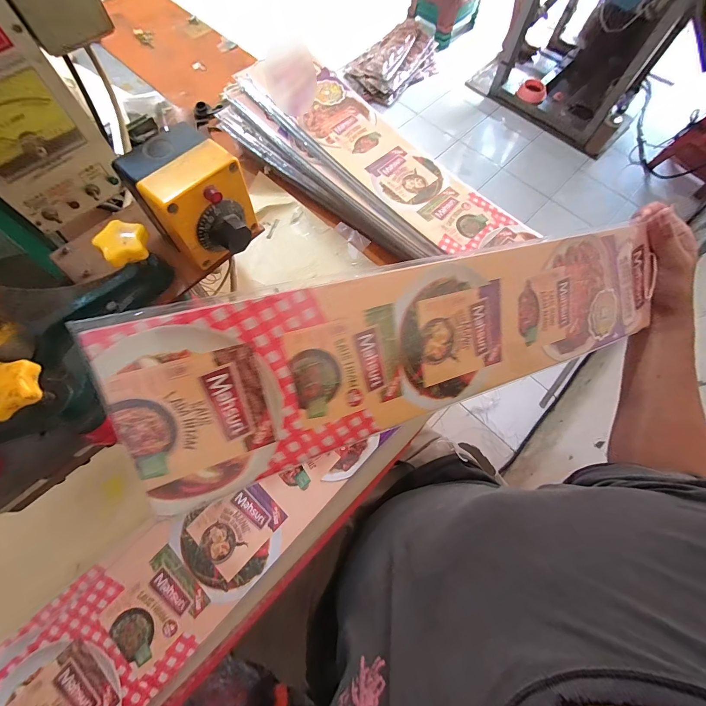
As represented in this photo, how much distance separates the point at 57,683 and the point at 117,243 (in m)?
0.428

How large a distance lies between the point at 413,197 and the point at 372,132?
0.142 meters

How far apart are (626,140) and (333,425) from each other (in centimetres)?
279.4

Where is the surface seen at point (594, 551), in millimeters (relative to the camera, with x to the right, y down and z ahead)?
(150, 123, 199)

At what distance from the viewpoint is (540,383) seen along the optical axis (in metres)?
1.361

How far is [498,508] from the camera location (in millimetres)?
277

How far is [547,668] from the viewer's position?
162mm

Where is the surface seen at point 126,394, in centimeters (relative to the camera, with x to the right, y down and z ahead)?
(-12.8, 2.4, 18.1)

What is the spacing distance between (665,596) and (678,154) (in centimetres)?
258.4

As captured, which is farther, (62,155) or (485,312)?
(62,155)

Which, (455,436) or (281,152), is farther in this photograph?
(455,436)

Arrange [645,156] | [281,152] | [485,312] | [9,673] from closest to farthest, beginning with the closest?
[485,312] → [9,673] → [281,152] → [645,156]

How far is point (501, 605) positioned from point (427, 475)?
0.336 meters

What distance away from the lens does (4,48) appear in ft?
0.973

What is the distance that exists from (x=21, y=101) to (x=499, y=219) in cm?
57.5

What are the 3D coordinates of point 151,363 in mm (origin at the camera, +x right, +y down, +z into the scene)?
(-116, 6, 184)

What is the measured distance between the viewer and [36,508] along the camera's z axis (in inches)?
16.38

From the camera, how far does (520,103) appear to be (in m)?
2.048

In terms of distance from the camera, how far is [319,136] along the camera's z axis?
1.667 feet

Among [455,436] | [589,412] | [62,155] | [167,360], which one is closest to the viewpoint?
[167,360]

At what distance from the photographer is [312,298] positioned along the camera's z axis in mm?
217

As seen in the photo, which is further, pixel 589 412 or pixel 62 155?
pixel 589 412

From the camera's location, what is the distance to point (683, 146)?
1748 millimetres
